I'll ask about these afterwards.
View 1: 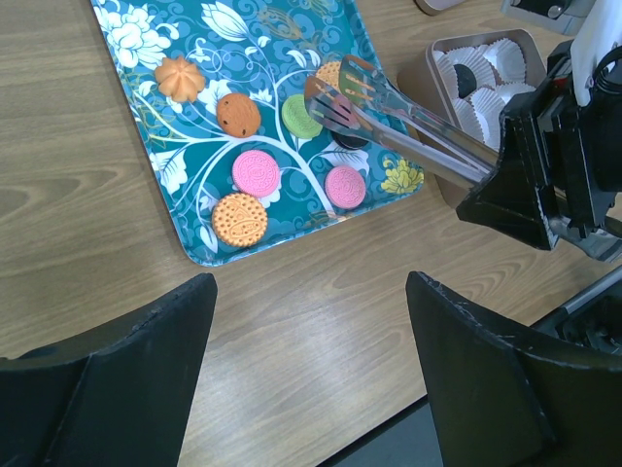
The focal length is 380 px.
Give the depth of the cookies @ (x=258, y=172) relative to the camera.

About 34.9 centimeters from the camera.

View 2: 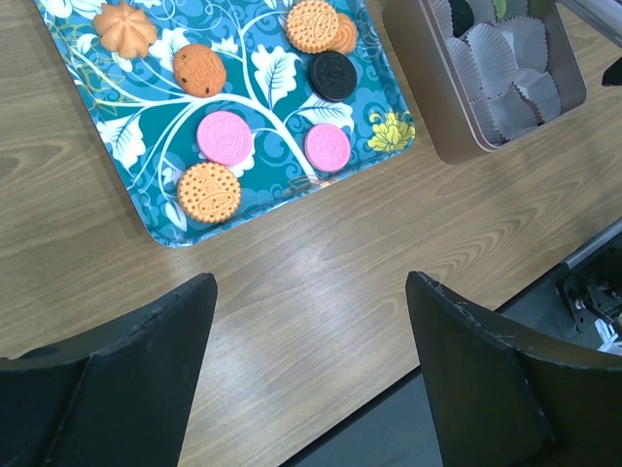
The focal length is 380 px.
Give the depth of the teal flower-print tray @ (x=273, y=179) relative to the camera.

Close to 32.6 centimeters.

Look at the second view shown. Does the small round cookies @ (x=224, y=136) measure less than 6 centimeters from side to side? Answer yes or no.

Yes.

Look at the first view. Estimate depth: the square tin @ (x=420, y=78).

Roughly 41.9 centimeters from the viewpoint.

